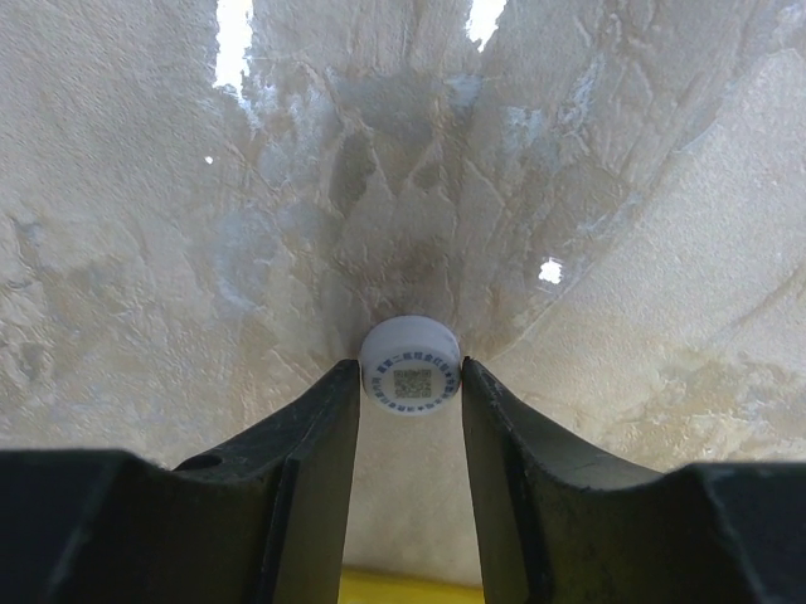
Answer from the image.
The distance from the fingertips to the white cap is 0.011m.
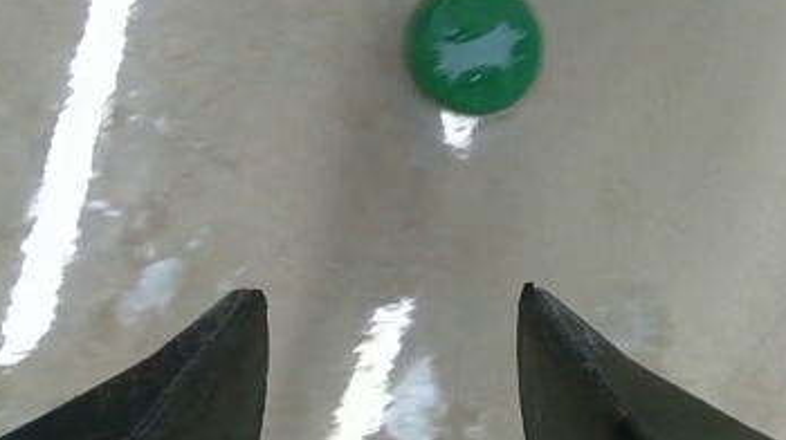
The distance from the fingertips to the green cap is 0.068m.
